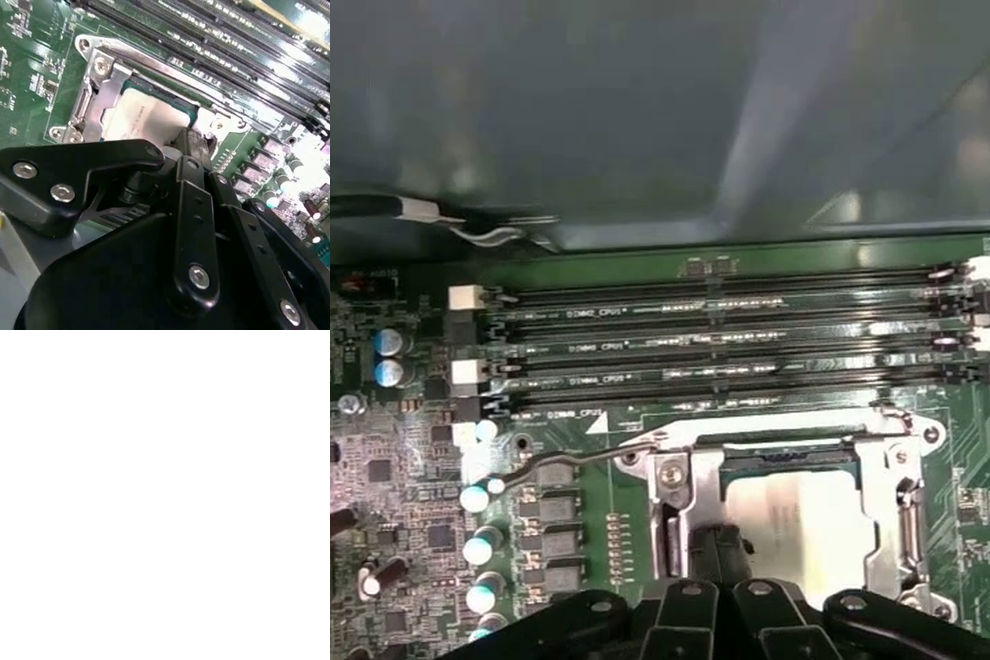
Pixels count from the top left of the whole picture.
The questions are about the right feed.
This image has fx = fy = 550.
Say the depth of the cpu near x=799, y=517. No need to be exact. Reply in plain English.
It's 16 cm away.
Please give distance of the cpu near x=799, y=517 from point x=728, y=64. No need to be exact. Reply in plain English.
About 13 cm apart.
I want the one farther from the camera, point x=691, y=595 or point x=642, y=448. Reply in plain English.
The more distant is point x=642, y=448.
